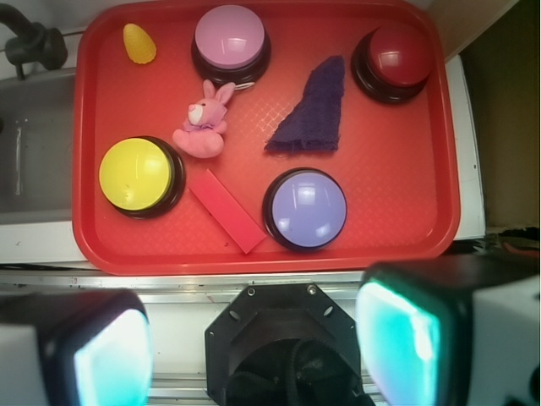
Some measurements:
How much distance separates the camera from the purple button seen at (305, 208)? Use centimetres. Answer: The purple button seen at (305, 208) sits about 26.4 cm away.
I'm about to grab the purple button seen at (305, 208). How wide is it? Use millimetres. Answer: My estimate is 81 mm.
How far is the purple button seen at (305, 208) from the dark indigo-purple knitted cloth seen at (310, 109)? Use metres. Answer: 0.105 m or so.
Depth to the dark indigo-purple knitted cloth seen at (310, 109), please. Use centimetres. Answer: Approximately 28.6 cm.
